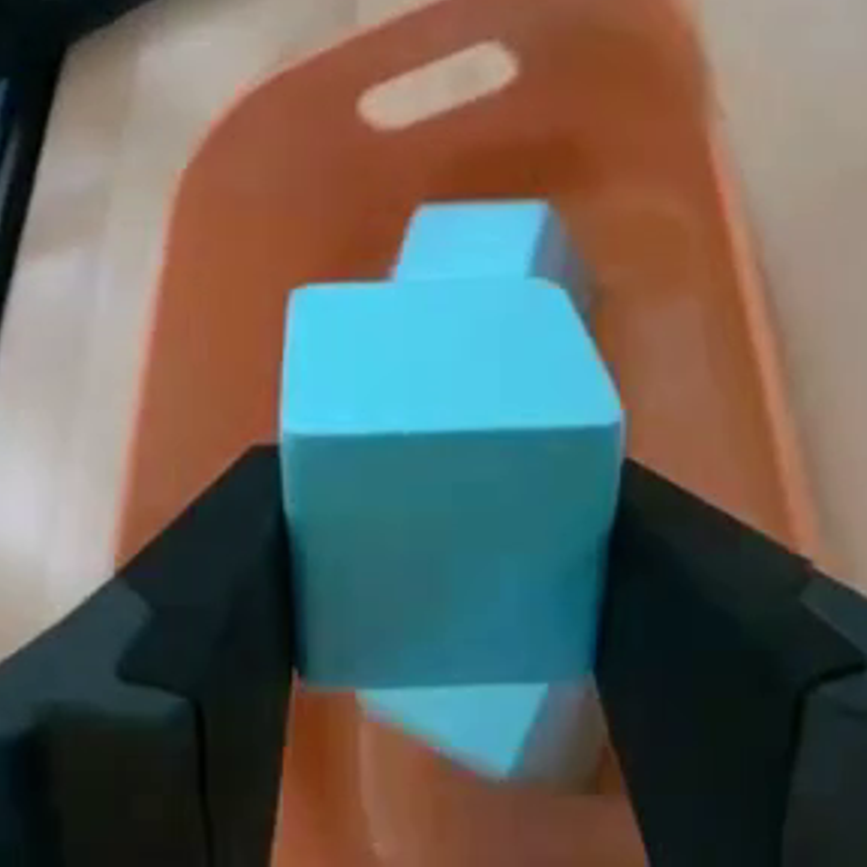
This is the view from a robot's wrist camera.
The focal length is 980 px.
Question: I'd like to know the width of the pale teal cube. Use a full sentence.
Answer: Side to side, the width of the pale teal cube is about 1.1 inches.

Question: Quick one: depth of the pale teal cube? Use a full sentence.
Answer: The z-distance from the camera to the pale teal cube is 3.2 inches.

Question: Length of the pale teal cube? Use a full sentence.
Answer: Along its longest axis, the pale teal cube measures 1.6 inches.

